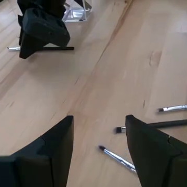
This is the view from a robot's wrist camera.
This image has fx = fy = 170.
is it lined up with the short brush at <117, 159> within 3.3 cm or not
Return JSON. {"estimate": false}
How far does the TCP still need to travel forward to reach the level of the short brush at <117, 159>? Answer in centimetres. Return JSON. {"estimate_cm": 4.7}
